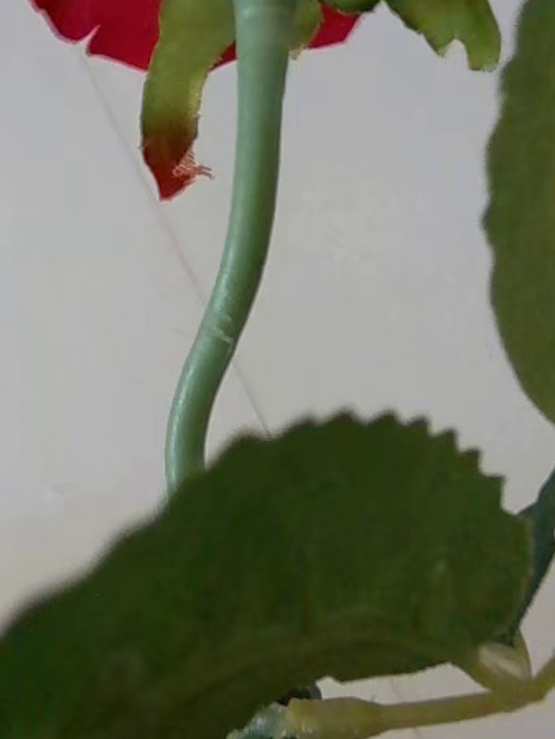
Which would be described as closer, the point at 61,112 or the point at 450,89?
the point at 61,112

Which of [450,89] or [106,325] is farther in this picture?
[450,89]

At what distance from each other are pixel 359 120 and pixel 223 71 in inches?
2.65

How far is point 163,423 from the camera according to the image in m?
0.27

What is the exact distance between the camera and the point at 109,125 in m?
0.27

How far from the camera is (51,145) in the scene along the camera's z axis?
26.3 cm

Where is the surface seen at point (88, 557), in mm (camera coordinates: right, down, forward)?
(-75, 74, 251)

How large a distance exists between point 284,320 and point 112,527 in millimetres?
113

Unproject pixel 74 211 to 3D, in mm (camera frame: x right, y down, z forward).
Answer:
(-84, -65, 263)

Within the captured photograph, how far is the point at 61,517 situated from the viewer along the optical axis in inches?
9.89

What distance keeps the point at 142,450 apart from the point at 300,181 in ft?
0.46

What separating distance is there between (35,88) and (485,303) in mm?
224

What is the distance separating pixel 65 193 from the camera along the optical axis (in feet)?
0.86

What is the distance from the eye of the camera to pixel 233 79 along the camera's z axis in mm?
289

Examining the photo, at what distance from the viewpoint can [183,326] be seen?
272mm

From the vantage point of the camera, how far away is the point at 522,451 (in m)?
0.32

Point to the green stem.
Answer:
[234,287]
